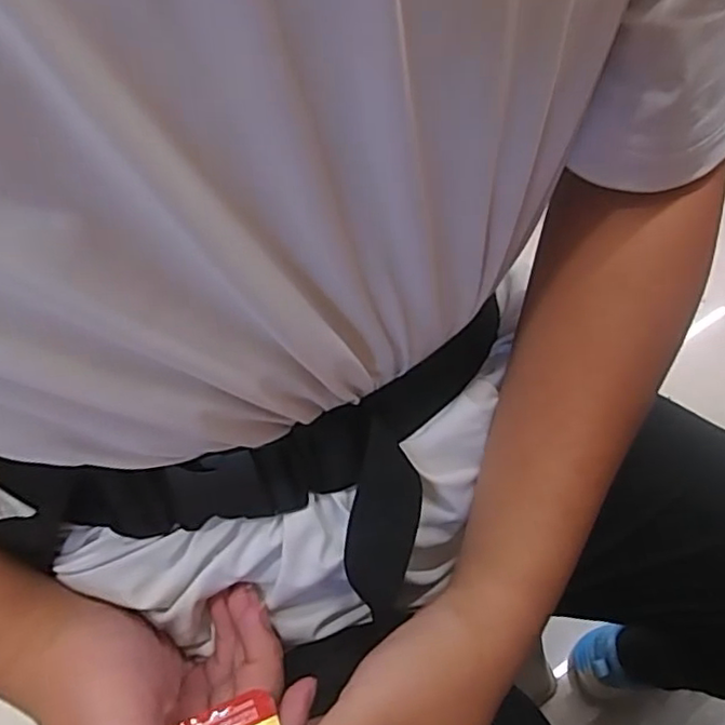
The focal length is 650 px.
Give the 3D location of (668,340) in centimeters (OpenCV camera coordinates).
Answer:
(14.8, -1.0, 29.3)

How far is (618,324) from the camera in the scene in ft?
0.930

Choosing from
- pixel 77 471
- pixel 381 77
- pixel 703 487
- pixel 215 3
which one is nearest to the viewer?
pixel 215 3

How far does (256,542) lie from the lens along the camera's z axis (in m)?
0.298

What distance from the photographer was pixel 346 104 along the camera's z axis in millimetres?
198

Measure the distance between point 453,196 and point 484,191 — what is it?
0.013 m

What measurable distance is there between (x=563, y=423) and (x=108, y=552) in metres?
0.213

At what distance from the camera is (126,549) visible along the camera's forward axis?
30.8 cm

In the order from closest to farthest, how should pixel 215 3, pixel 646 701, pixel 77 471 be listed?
1. pixel 215 3
2. pixel 77 471
3. pixel 646 701

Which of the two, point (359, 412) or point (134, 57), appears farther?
point (359, 412)

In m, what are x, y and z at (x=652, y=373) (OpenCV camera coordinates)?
(0.138, 0.006, 0.288)

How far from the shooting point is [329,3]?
0.177 m

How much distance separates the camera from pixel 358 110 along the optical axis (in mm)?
201

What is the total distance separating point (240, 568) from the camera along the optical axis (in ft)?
0.987

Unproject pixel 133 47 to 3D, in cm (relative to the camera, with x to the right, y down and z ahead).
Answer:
(-4.9, -7.0, 17.0)

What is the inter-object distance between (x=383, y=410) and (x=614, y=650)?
2.174 ft

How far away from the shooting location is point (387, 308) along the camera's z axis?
266mm

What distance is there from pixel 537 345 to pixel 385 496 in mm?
105

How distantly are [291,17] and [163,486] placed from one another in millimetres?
188

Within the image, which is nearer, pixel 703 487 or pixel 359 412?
pixel 359 412

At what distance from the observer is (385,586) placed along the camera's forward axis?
0.282 metres

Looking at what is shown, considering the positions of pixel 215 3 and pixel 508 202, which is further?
pixel 508 202

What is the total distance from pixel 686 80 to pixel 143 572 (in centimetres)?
30.4
